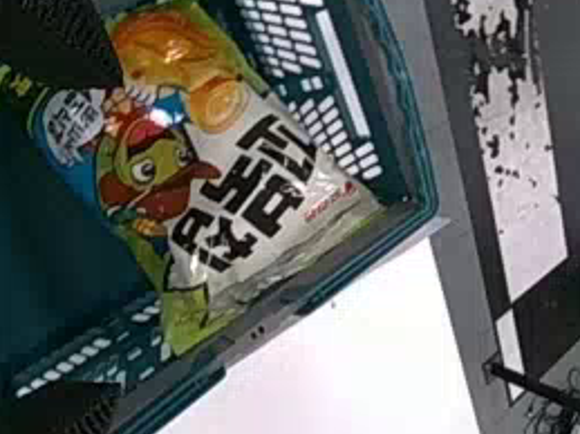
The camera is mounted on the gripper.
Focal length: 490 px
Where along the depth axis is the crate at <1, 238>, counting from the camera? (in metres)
0.337

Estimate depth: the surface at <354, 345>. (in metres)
0.507

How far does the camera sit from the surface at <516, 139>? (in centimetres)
177.4

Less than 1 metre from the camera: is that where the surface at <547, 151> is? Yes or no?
no

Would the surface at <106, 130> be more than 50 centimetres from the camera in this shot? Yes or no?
no

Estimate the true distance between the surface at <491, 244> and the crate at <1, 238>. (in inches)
67.9

